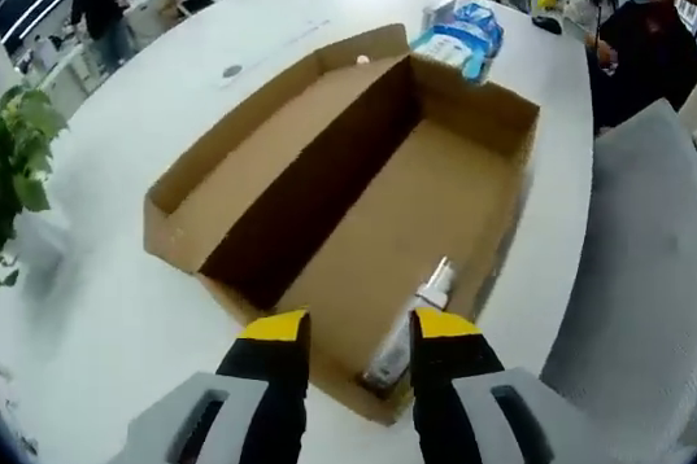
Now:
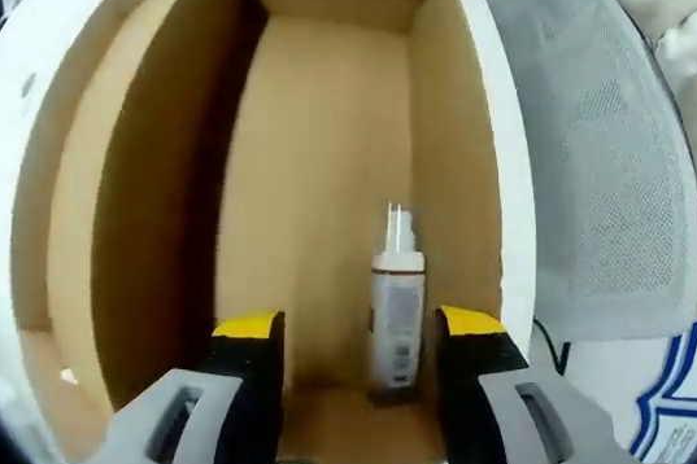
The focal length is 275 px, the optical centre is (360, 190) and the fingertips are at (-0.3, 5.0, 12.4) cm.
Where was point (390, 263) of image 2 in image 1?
[424, 291]
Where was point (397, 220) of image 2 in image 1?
[443, 271]
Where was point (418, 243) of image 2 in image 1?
[450, 290]
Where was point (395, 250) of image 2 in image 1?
[433, 287]
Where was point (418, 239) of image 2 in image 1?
[452, 288]
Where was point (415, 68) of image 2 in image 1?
[501, 182]
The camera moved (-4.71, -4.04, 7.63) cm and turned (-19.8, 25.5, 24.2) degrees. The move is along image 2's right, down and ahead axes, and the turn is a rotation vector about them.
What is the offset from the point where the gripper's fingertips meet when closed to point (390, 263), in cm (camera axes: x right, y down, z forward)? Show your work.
Same point in image 1: (424, 291)
Lens distortion: small
Without the rotation = (424, 291) rotated by (19.8, -25.5, -24.2) degrees = (316, 185)
Shift in y = 185 - 263 = -78 px
Pixels from centre = 185 - 190 = -5 px
Depth = (focal length × move down - pixels from centre × move ahead) / shift = (275 × (-4.04) - (-5) × 7.63) / (-78) = (-1111 - (-38.15)) / (-78) = -1072.85 / (-78) = 13.8 cm
Right of the camera ≈ 1.5 cm
Down from the camera ≈ 3.8 cm
From the fingertips = (right, down, depth) - fingertips = (1.5, 3.8, 13.8) - (-0.3, 5.0, 12.4) = (1.8, -1.2, 1.4) cm
Would closing now pinch that exact spot? maybe
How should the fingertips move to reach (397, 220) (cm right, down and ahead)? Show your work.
Same point in image 1: (443, 271)
Lens distortion: too large to triangulate
Depth by eye ≈ 15.5 cm
Right of the camera = (x - centre x) × depth / focal length = (397 - 360) × 15.5 / 275 = 2.1 cm
Down from the camera = (y - centre y) × depth / focal length = (220 - 190) × 15.5 / 275 = 1.7 cm
From the fingertips = (right, down, depth) - fingertips = (2.1, 1.7, 15.5) - (-0.3, 5.0, 12.4) = (2.4, -3.3, 3.1) cm
Would closing now pinch that exact spot? no
